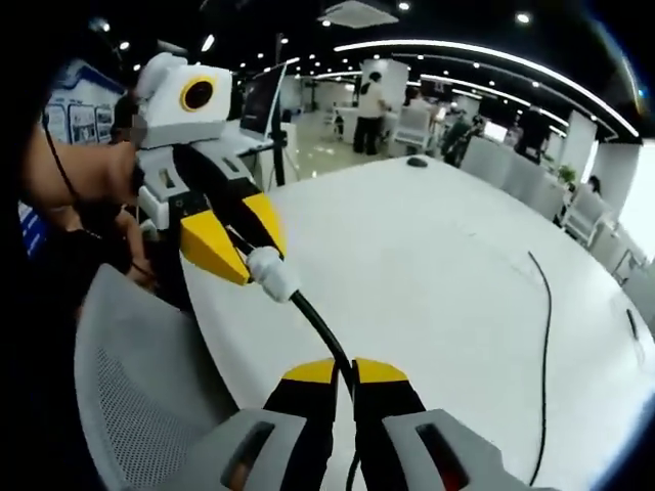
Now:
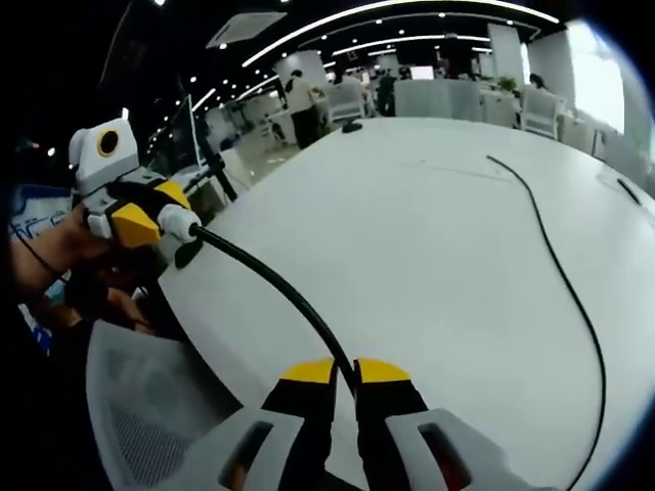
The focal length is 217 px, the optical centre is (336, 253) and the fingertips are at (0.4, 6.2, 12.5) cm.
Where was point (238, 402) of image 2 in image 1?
[235, 401]
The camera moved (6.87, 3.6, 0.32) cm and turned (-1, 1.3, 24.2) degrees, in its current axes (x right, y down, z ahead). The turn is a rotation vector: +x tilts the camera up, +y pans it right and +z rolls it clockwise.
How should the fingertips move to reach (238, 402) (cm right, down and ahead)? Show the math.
Same point in image 1: (235, 401)
Lens distortion: too large to triangulate
Depth ≈ 20.1 cm
Right of the camera ≈ -12.1 cm
Down from the camera ≈ 18.4 cm
Offset = (right, down, depth) - fingertips = (-12.1, 18.4, 20.1) - (0.4, 6.2, 12.5) = (-12.5, 12.2, 7.6) cm
Would closing now pinch that exact spot? no
